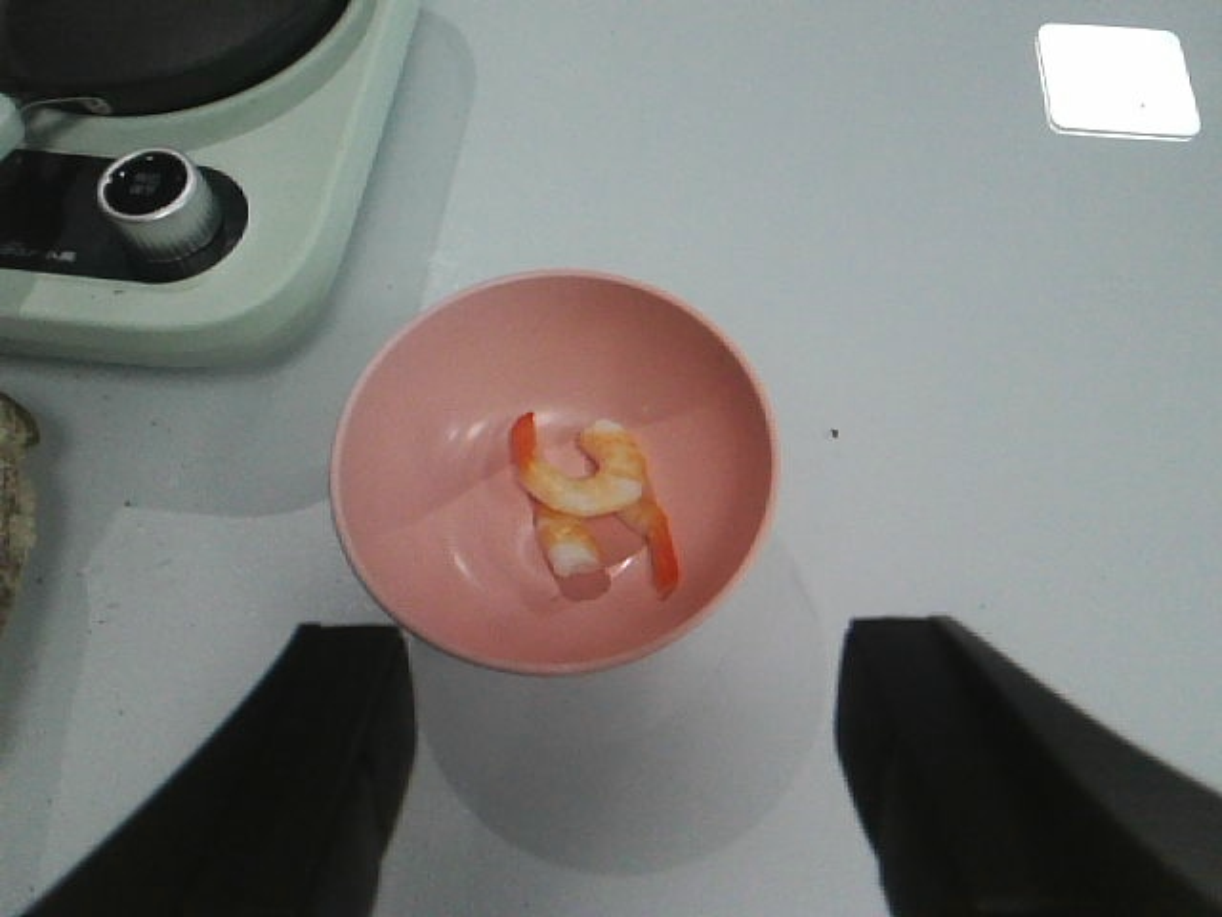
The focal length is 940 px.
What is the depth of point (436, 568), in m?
0.30
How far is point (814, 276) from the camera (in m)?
0.39
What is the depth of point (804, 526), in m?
0.34
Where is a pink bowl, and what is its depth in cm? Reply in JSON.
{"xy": [575, 348], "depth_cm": 33.1}
